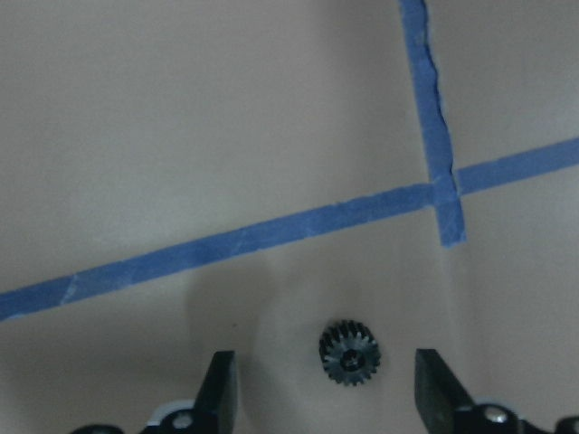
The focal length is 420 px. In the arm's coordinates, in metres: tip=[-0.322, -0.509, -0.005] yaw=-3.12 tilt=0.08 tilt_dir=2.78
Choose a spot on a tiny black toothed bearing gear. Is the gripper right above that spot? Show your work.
Tiny black toothed bearing gear: at (348, 347)
Going straight down, the gripper lands at: (324, 369)
Error right in the picture ≈ 0.008 m
Error up in the picture ≈ 0.010 m
Picture right, in the arm's axes = (cos(yaw), sin(yaw)) = (cos(-3.12), sin(-3.12)) = (-1.000, -0.022)
Picture up, in the arm's axes = (-sin(yaw), cos(yaw)) = (0.022, -1.000)
Move = error right × picture right + error up × picture up = 0.008 × (-1.000, -0.022) + 0.010 × (0.022, -1.000) = (-0.008, -0.010) m
Target = tip + move = (-0.322, -0.509) + (-0.008, -0.010) = (-0.330, -0.519) m
Length of the move = √((-0.008)² + (-0.010)²) = 0.013 m
Lined up (within 0.02 m)? 0.013 < 0.02, so yes
